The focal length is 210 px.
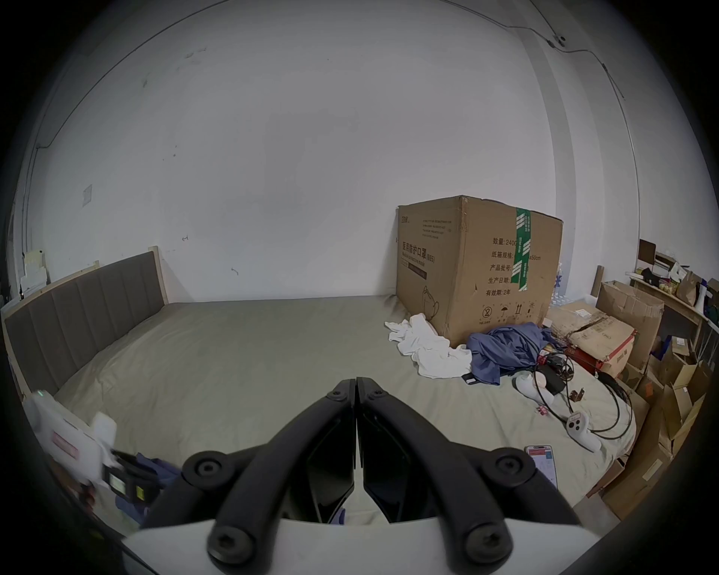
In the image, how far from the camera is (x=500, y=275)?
1.919ft

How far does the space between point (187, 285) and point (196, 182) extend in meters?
0.631

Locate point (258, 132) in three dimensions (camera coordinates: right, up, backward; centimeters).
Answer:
(-54.3, 83.8, -86.2)

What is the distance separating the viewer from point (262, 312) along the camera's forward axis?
37.25 inches

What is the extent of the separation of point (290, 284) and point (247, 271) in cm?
26.5

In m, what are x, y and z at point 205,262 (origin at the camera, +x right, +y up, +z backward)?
(-0.911, 0.148, -1.039)

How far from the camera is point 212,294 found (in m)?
1.098

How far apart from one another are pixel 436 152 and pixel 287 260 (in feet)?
3.420

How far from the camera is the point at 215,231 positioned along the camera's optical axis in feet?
3.273

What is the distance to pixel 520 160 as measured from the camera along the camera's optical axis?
3.389 feet

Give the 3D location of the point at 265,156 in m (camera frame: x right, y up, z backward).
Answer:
(-0.496, 0.694, -0.915)

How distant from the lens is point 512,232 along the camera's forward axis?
0.547 metres

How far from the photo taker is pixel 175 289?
1.049 m

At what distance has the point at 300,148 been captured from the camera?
0.928m

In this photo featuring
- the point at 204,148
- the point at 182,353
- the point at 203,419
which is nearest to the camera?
the point at 203,419

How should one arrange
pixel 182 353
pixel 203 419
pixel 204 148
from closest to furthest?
pixel 203 419 → pixel 182 353 → pixel 204 148

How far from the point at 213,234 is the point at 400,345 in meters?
1.129

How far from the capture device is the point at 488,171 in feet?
3.449

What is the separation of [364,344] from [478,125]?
144.6cm

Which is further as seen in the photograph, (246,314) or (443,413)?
(246,314)

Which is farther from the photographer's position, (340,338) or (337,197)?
(337,197)

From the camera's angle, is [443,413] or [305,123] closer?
[443,413]

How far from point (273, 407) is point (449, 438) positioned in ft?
1.316
